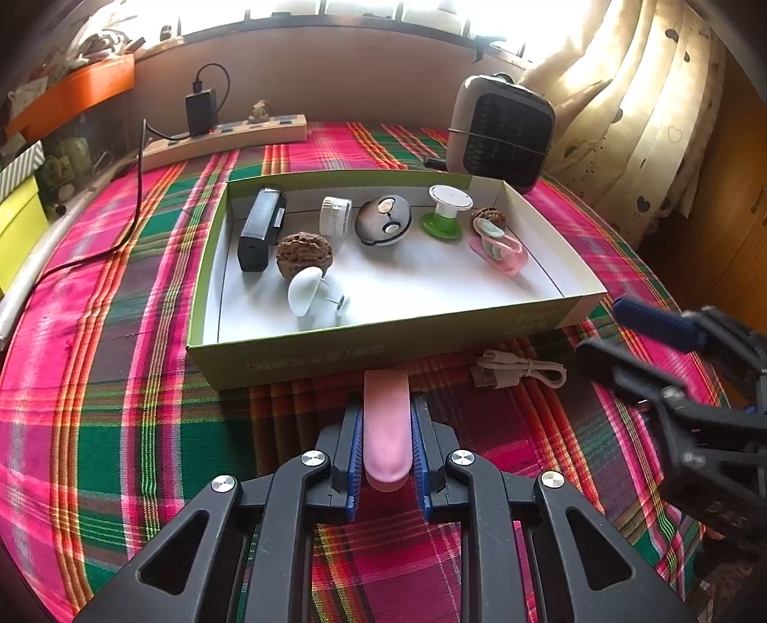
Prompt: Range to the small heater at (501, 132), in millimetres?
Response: 244

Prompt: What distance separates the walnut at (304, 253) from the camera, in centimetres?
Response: 15.0

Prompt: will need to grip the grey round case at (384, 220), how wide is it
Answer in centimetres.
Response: 4.1

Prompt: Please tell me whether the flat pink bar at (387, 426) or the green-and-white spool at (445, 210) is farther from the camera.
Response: green-and-white spool

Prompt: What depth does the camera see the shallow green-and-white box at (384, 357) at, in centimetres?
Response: 13.5

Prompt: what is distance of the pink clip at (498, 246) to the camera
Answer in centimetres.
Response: 19.5

